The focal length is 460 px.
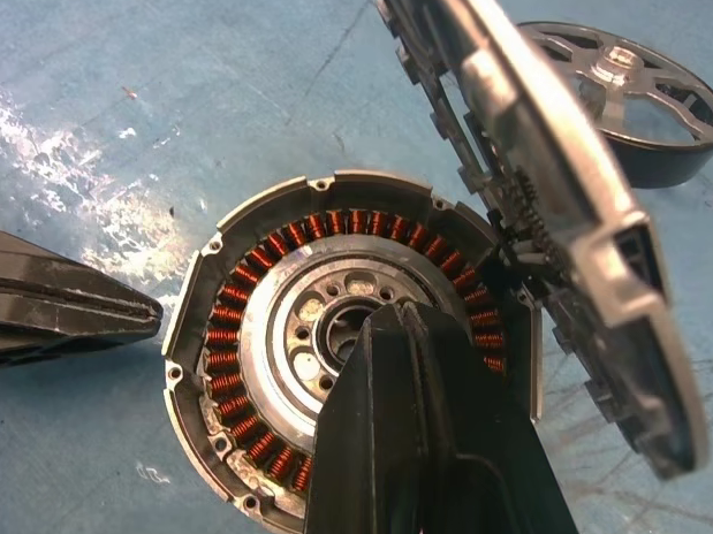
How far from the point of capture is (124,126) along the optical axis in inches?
6.83

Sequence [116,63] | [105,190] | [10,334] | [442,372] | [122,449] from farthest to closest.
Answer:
[116,63]
[105,190]
[122,449]
[10,334]
[442,372]

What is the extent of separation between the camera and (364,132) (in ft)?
0.600

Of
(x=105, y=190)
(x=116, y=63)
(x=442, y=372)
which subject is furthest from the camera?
(x=116, y=63)

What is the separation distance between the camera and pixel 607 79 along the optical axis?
160 millimetres

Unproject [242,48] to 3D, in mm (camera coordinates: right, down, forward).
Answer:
(-49, -93, 192)

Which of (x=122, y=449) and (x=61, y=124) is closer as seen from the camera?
(x=122, y=449)

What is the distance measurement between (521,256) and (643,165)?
0.072m

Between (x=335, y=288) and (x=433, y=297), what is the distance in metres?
0.026

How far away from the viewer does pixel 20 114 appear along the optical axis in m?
0.172

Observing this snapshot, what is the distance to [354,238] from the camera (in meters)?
0.127

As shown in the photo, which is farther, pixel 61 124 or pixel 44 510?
pixel 61 124

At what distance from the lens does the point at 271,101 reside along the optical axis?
18.5cm

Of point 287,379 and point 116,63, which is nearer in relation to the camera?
point 287,379

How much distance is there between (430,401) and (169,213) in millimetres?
131

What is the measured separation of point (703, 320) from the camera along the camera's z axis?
0.517 ft

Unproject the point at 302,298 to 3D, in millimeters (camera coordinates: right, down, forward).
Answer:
(-14, 8, 120)

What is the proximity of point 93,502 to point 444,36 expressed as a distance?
14.4 cm

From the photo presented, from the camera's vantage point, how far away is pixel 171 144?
6.78 inches

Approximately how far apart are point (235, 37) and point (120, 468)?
17.1cm

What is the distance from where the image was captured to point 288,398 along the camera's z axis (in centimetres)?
11.1

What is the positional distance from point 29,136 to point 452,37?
0.571ft

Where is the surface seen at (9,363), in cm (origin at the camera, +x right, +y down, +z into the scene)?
(-9.2, 2.5, 11.7)
